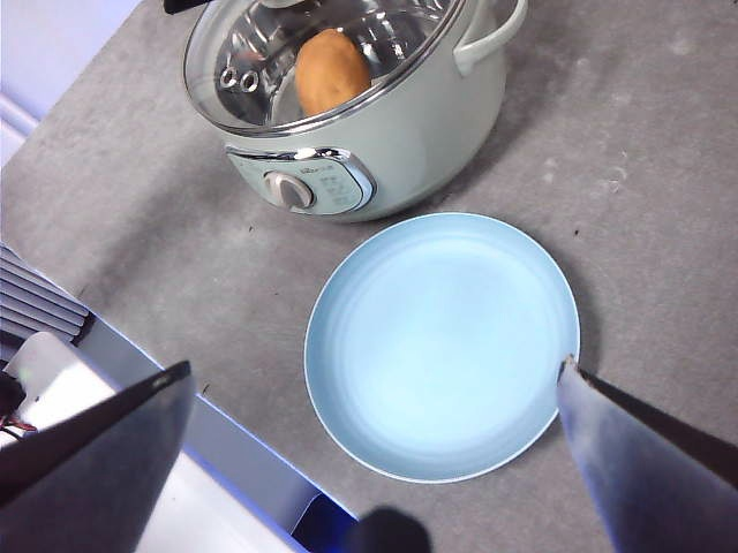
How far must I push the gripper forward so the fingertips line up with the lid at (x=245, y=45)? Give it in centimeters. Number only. 39.8
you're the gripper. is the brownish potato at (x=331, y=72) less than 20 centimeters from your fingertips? No
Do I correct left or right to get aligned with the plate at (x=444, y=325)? right
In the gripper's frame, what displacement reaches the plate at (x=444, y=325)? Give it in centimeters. 5.1 right, 10.5 down, 23.5 forward
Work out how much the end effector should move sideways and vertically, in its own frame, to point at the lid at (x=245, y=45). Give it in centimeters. 11.9 left, 9.5 up
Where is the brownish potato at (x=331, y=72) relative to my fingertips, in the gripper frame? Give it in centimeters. 3.6 left, 7.3 up, 32.9 forward
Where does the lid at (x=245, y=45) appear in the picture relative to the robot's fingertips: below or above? Above
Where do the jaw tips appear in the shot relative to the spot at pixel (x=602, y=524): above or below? Above
